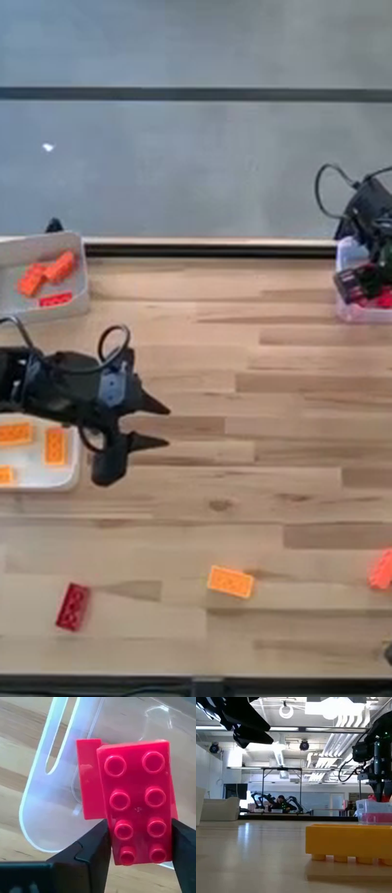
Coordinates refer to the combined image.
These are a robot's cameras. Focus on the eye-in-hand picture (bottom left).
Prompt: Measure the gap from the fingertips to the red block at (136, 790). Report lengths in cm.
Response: Close to 3.4 cm.

